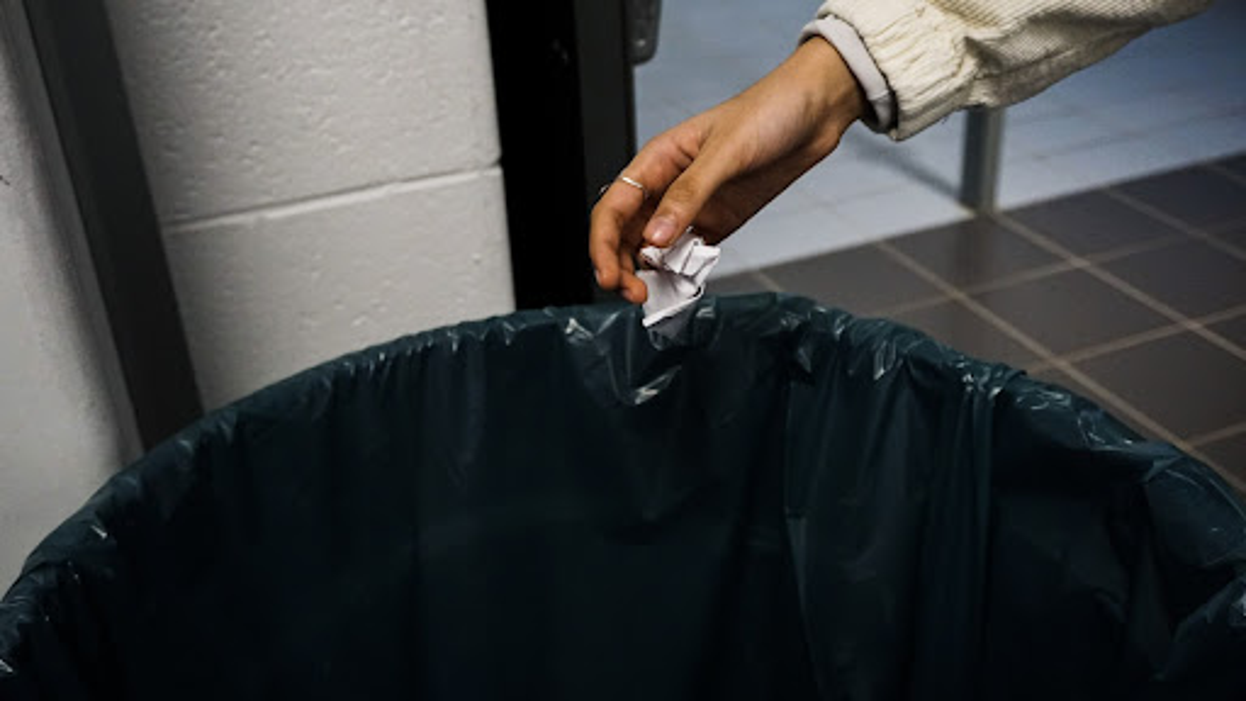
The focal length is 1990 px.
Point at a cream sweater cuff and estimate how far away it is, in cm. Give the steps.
Location: (857, 69)
Edge pixels: (823, 18), (894, 125)
Size in pixels = √((894 − 823)² + (125 − 18)²) = 128 px
True size ≈ 7.1 cm
Depth = focal length × true size / size in pixels = 1990 × 7.1 / 128 = 110.4 cm
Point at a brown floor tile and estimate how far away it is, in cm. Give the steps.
Location: (1069, 310)
Edge pixels: (974, 298), (1166, 322)
Size in pixels = √((1166 − 974)² + (322 − 298)²) = 193 px
True size ≈ 21.2 cm
Depth = focal length × true size / size in pixels = 1990 × 21.2 / 193 = 218.6 cm
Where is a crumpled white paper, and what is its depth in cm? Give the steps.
Location: (675, 281)
Edge pixels: (658, 332), (689, 230)
Size in pixels = √((689 − 658)² + (332 − 230)²) = 107 px
True size ≈ 5.8 cm
Depth = focal length × true size / size in pixels = 1990 × 5.8 / 107 = 107.9 cm
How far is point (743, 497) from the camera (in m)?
1.254
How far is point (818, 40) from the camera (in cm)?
111.3
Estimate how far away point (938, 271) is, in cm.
230.2
